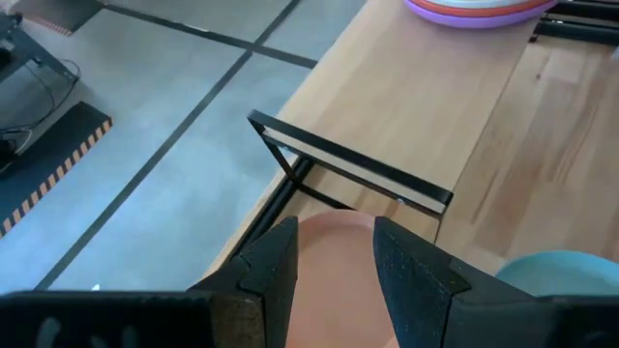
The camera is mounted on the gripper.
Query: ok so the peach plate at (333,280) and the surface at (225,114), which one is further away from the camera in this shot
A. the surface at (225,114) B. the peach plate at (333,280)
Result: A.
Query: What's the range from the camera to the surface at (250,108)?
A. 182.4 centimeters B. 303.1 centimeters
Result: A.
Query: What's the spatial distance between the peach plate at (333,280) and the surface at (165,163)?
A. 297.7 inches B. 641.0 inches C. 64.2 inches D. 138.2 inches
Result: C.
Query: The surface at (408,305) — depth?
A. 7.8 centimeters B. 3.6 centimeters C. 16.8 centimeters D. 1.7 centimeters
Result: A.
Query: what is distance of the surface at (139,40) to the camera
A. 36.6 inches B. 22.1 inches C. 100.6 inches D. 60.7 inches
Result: C.
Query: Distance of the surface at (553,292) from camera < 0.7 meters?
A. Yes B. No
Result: A.
